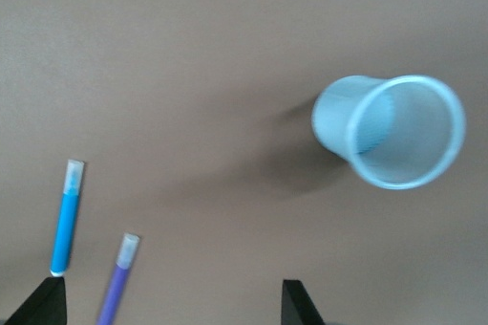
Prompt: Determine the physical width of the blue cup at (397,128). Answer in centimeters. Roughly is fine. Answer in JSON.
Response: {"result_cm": 9}

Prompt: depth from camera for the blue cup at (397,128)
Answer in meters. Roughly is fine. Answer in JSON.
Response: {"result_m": 0.36}

